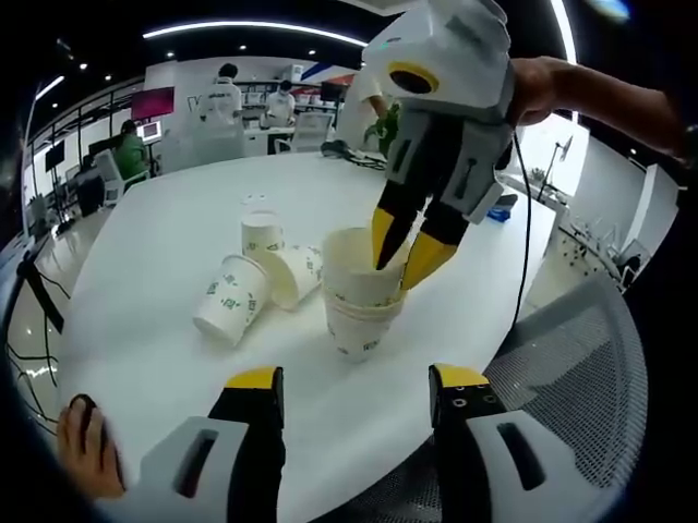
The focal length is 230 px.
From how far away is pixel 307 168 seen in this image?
2.827 ft

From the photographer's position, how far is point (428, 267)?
15.1cm

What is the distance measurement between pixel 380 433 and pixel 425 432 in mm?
45

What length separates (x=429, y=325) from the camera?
0.283 meters

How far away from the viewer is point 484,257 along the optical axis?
45.3 cm

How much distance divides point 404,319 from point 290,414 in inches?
7.06

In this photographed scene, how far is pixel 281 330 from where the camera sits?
0.811 feet

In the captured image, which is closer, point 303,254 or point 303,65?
point 303,254

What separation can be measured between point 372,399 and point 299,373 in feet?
0.251

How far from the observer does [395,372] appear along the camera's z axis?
0.222m

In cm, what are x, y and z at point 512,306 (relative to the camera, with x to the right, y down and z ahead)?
(27.4, 7.8, 32.9)

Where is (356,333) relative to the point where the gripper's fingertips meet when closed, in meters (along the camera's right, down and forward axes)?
(0.004, 0.011, 0.067)

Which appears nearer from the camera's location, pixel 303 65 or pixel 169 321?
pixel 169 321

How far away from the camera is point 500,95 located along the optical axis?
0.072 metres

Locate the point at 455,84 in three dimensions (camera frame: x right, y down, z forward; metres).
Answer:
(0.048, -0.084, 0.078)

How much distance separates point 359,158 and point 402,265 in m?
1.102

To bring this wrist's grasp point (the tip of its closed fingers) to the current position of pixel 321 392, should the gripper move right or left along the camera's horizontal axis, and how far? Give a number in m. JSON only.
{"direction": "left", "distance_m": 0.029}

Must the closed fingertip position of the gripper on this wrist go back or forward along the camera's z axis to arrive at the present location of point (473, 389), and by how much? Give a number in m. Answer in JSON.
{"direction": "back", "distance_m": 0.050}

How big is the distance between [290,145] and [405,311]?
7.600 ft

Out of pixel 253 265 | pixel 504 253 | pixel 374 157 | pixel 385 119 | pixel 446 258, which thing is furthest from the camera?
pixel 374 157

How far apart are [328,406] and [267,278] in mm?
149

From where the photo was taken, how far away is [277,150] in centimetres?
223.9

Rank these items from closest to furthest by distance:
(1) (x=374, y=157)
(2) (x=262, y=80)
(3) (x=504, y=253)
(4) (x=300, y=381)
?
(4) (x=300, y=381)
(3) (x=504, y=253)
(1) (x=374, y=157)
(2) (x=262, y=80)

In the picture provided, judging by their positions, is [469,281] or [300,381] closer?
[300,381]

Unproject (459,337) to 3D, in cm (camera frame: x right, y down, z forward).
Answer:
(13.8, 9.8, 26.9)

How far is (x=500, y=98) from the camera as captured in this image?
7.3cm

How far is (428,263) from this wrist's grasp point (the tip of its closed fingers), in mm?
75
